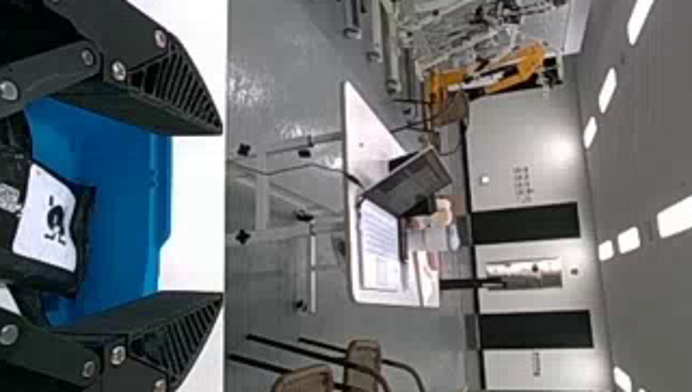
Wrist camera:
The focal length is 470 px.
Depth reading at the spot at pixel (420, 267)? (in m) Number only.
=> 1.8
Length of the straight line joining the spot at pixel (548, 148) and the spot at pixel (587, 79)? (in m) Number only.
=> 1.2
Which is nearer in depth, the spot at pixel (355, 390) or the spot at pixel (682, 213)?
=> spot at pixel (355, 390)
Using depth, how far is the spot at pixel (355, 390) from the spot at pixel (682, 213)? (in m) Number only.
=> 4.0
